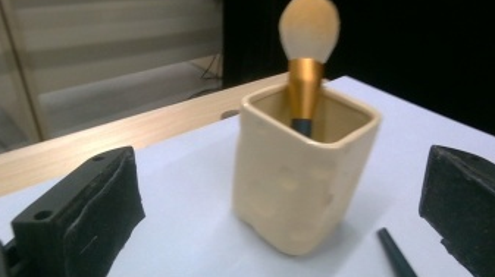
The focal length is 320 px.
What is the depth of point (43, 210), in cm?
6.1
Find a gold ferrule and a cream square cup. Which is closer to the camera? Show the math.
Gold ferrule: pixel (306, 69), depth ≈ 23.9 cm
Cream square cup: pixel (297, 172), depth ≈ 20.1 cm
Depths: 20.1 < 23.9
Closer to the camera: cream square cup
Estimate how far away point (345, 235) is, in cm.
27.2
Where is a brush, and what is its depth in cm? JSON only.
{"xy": [310, 19], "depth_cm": 23.0}
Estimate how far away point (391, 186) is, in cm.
33.3
